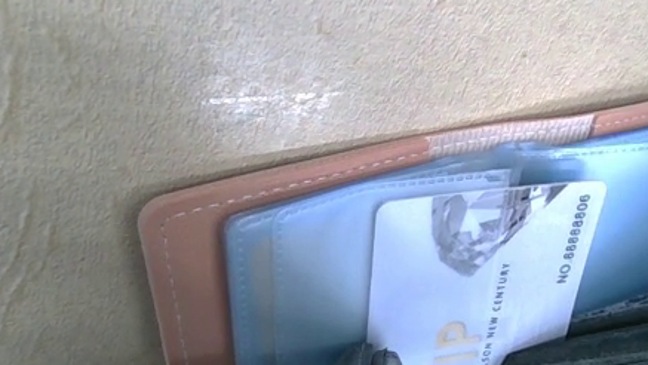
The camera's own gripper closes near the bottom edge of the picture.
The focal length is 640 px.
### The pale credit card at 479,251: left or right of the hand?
right

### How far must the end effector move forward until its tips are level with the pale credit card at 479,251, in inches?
0.7in

